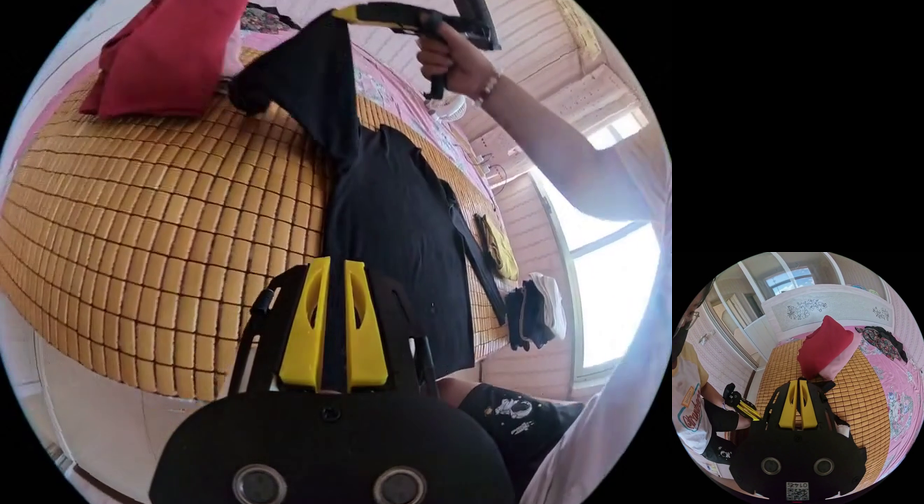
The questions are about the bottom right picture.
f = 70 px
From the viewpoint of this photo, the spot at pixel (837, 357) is 31.5 cm away.
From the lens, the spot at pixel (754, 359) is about 152.1 cm away.
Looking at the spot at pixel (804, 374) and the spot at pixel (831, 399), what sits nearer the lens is the spot at pixel (831, 399).
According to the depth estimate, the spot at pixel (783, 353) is 65.1 cm from the camera.
